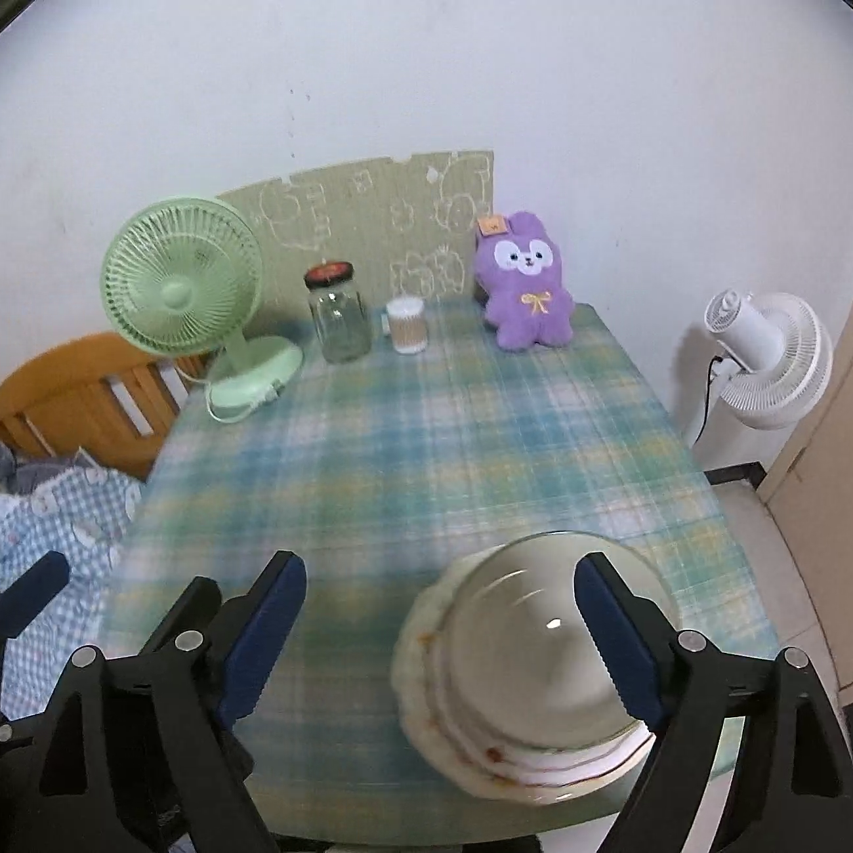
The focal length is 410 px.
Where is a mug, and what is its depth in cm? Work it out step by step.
Pixel: (407, 325)
Edge pixels: (403, 296), (409, 354)
Apparent size = √((409 − 403)² + (354 − 296)²) = 58 px
Physical size ≈ 8.6 cm
Depth = focal length × physical size ÷ apparent size = 410 × 8.6 ÷ 58 = 60.8 cm
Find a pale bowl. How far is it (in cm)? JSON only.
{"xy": [527, 650], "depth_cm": 18.4}
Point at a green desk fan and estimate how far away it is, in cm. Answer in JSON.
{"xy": [193, 309], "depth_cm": 38.9}
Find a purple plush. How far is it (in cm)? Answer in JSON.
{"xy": [527, 289], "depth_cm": 53.6}
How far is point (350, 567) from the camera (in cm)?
36.1
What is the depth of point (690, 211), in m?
0.542
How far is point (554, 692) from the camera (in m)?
0.164
